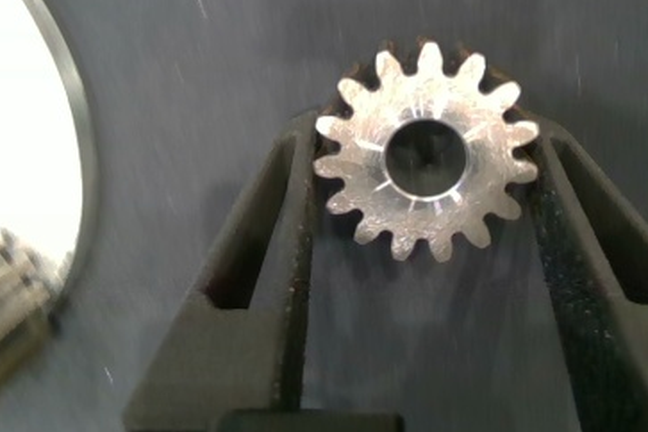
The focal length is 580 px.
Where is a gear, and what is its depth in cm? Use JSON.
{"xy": [425, 120], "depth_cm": 11.8}
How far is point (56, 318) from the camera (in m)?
0.152
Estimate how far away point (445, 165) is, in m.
0.120
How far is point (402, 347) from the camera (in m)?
0.147
